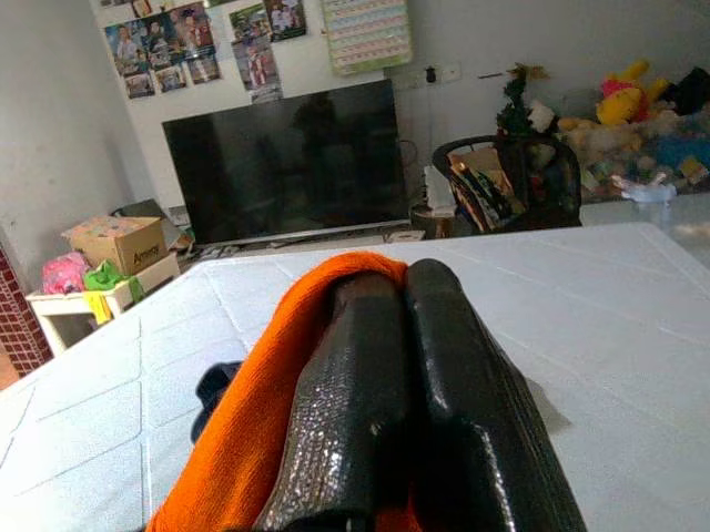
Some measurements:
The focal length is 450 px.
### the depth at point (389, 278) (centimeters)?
9.1 cm

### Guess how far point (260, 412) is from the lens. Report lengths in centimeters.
8.1 cm

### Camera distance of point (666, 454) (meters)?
0.285 m

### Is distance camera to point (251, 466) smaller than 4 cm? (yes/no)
no

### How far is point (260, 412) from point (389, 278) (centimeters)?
3.5 cm

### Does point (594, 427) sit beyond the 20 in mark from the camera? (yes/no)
no

